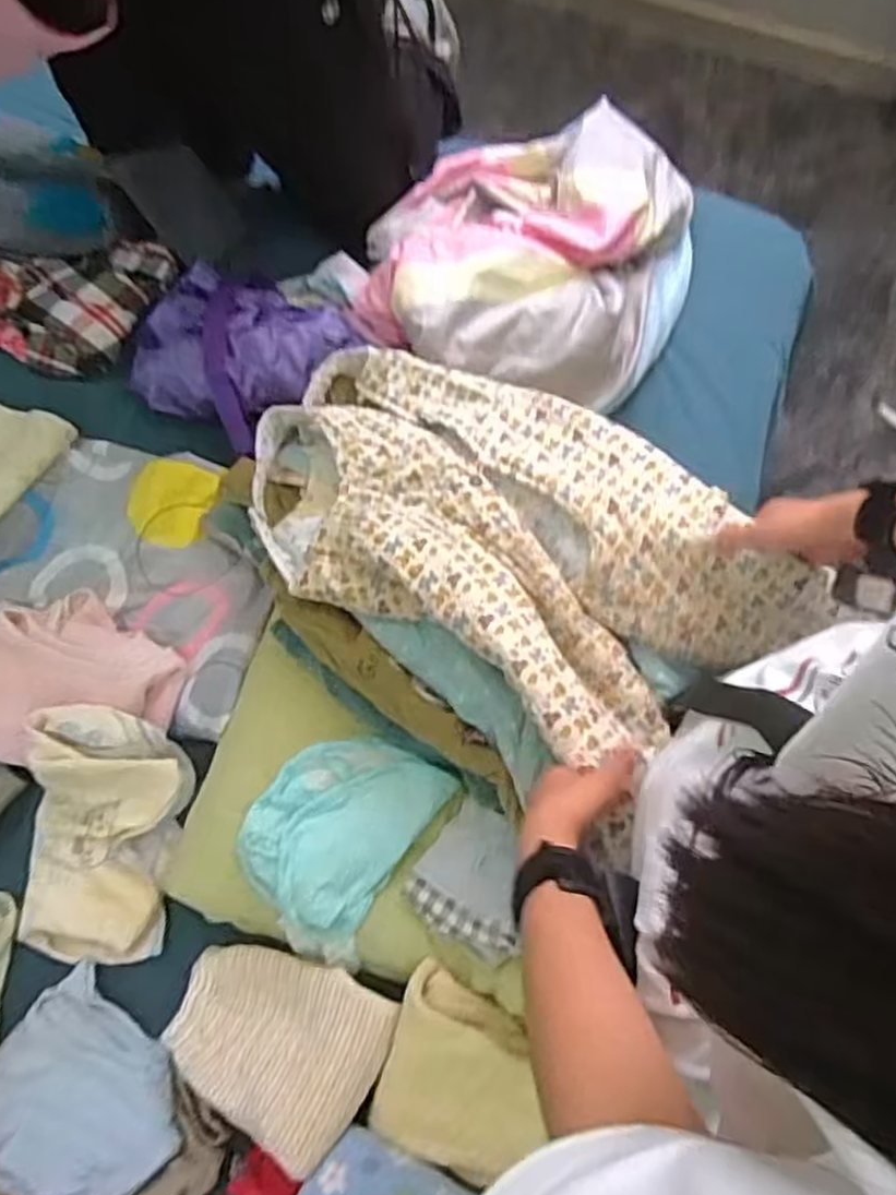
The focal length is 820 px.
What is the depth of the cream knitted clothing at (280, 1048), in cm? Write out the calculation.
Edges: (187, 985), (367, 1097)
True size ≈ 18.6 cm
Apparent size = √((367 − 187)² + (1097 − 985)²) = 212 px
Depth = focal length × true size / apparent size = 820 × 18.6 / 212 = 71.9 cm
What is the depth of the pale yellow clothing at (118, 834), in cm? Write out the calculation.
Edges: (113, 708), (101, 964)
True size ≈ 24.1 cm
Apparent size = √((113 − 101)² + (964 − 708)²) = 256 px
Depth = focal length × true size / apparent size = 820 × 24.1 / 256 = 77.2 cm
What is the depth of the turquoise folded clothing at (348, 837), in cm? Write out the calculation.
Edges: (412, 751), (293, 950)
True size ≈ 21.1 cm
Apparent size = √((412 − 293)² + (950 − 751)²) = 232 px
Depth = focal length × true size / apparent size = 820 × 21.1 / 232 = 74.6 cm
